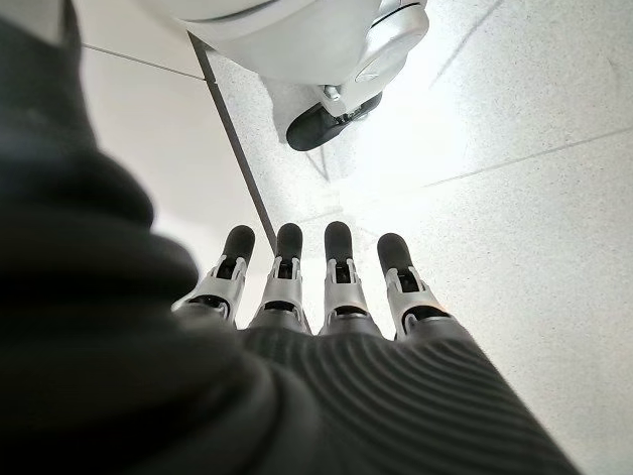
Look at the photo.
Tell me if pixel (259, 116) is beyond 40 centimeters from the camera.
yep
